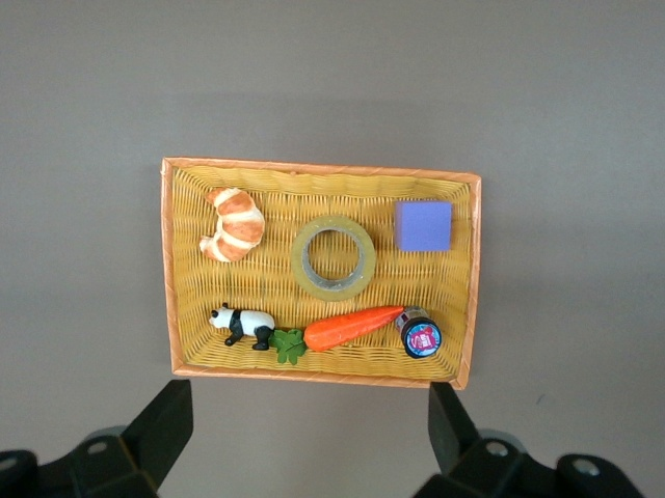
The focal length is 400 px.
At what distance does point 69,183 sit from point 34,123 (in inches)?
3.50

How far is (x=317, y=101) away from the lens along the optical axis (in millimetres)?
544

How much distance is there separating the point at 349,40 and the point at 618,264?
19.43 inches

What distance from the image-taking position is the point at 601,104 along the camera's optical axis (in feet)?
1.78

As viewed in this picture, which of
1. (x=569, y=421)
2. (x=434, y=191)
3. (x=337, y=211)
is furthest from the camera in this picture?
(x=569, y=421)

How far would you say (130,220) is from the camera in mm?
568

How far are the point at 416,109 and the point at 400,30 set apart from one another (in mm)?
104

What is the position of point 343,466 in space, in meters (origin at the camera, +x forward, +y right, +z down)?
(0.627, 0.012, 0.334)

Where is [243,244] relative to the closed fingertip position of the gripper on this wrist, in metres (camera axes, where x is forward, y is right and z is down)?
(0.358, -0.109, -0.074)

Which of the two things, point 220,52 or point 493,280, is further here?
point 493,280

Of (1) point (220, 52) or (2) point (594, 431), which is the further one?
(2) point (594, 431)

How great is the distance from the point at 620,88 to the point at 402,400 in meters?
0.54

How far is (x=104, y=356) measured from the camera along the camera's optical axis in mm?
599

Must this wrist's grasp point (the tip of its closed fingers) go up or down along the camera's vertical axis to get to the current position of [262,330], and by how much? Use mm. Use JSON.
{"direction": "down", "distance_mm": 43}

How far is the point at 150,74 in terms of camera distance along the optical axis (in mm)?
538

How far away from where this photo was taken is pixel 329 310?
0.58 meters

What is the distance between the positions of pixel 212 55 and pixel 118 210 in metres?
0.25

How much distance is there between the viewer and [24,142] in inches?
21.70

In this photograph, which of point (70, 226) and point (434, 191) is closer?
point (434, 191)

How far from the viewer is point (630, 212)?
566 mm

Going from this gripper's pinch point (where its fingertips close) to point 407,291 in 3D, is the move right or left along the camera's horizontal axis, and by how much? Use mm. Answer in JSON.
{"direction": "right", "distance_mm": 113}

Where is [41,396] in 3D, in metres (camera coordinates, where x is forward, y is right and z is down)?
(0.608, -0.449, 0.219)

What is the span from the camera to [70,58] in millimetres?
535

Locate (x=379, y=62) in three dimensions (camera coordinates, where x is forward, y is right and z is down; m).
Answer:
(0.536, 0.059, -0.255)

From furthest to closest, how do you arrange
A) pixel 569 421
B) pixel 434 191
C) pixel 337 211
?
pixel 569 421 → pixel 337 211 → pixel 434 191

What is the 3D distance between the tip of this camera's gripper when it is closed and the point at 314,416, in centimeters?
48.8

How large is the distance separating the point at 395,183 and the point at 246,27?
0.938 feet
